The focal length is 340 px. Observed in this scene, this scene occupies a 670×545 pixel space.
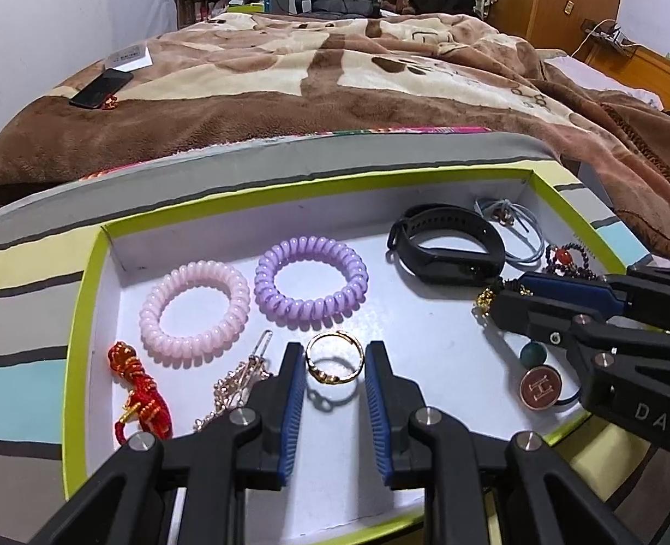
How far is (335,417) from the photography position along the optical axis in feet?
0.399

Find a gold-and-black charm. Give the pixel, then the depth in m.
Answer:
[484, 298], 0.155 m

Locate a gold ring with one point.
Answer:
(335, 360)

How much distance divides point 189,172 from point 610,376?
26.3 cm

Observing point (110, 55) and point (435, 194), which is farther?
point (110, 55)

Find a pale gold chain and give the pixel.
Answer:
(234, 387)

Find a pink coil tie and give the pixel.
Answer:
[195,311]

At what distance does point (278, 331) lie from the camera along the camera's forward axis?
145mm

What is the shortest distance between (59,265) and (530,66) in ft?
4.342

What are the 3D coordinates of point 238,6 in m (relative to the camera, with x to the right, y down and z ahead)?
(-0.630, -1.726, 1.607)

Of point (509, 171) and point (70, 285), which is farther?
point (509, 171)

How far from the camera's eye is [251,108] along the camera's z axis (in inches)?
16.45

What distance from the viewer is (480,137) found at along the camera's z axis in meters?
0.295

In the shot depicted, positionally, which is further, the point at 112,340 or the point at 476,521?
the point at 112,340

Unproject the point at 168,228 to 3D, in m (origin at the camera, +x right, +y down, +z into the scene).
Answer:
(-0.084, -0.022, 0.154)

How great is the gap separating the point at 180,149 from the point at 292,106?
17.6 centimetres

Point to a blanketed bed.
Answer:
(338, 98)

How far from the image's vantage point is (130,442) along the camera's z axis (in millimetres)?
64

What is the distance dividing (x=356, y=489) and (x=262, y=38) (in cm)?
98.7

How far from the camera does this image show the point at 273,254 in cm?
16.5

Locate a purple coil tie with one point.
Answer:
(311, 284)

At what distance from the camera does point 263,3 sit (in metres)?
1.628

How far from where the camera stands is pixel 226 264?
0.159 m
